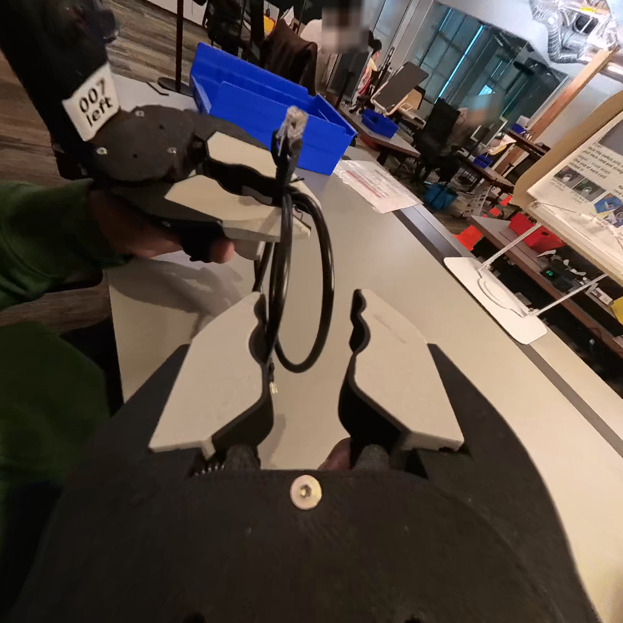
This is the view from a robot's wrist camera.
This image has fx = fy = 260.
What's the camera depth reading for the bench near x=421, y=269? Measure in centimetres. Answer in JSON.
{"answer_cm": 50.6}
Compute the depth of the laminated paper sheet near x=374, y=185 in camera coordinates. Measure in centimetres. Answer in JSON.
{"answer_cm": 70.5}
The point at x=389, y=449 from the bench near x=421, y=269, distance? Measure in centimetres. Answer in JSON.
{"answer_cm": 49.4}
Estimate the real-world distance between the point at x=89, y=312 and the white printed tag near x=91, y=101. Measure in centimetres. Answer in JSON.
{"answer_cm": 111.3}
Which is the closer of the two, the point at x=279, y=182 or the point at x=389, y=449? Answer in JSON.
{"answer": "point at x=389, y=449"}
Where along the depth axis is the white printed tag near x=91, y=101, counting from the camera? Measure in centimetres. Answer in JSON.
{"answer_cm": 15.5}
